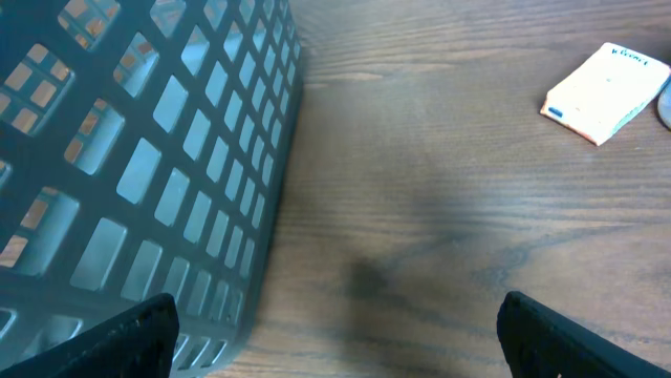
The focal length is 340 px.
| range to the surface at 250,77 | 223 mm |
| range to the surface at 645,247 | 222 mm |
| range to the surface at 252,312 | 252 mm |
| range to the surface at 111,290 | 121 mm |
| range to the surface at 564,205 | 247 mm |
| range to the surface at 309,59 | 393 mm |
